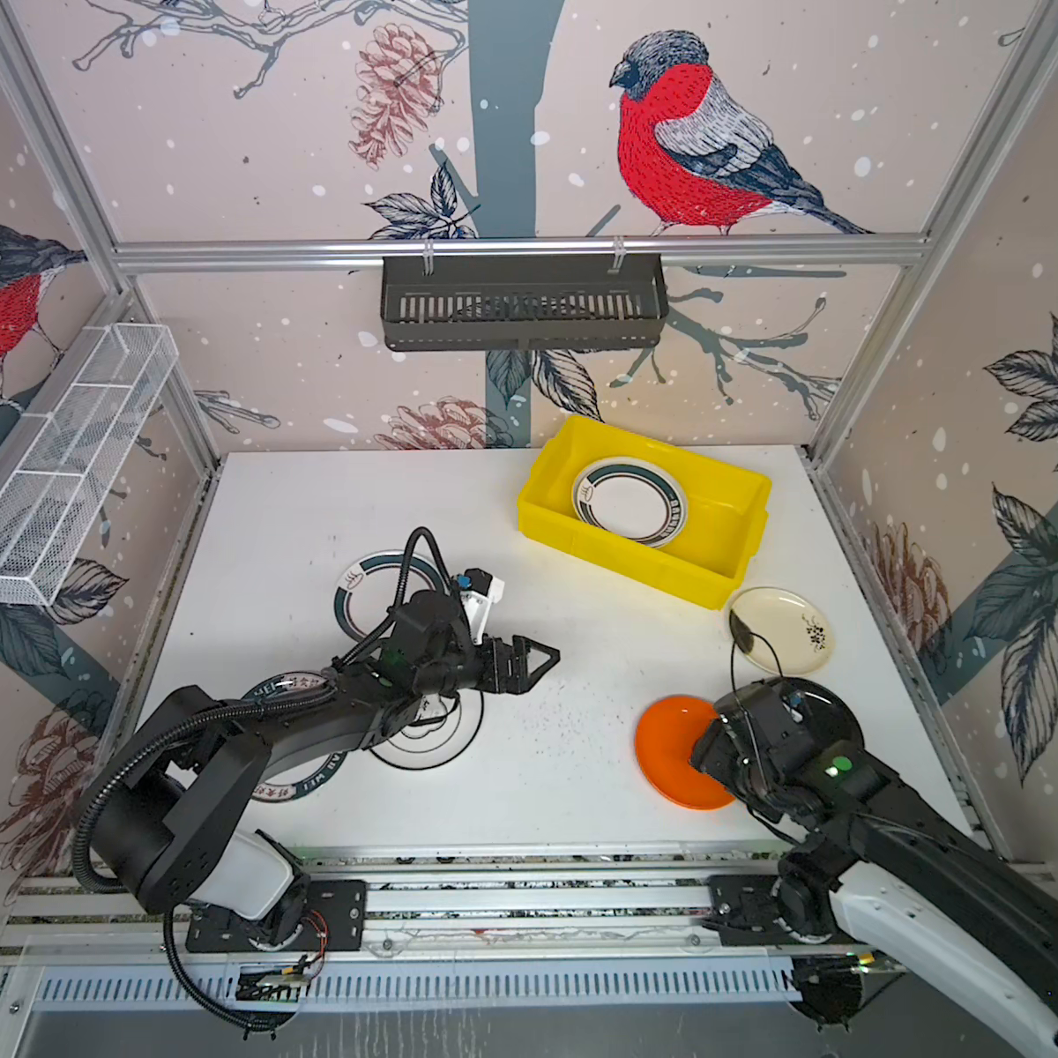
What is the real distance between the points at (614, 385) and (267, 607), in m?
0.723
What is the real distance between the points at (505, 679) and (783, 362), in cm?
79.8
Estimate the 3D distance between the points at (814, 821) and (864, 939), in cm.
14.6
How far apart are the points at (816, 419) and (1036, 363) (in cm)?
46.9
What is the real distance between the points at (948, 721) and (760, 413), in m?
0.594
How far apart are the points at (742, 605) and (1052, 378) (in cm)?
47.5
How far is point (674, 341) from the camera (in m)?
1.101
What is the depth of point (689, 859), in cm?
80.7
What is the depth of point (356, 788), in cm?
85.4
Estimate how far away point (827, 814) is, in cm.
58.1
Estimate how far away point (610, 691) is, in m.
0.930
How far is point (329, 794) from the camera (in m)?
0.840
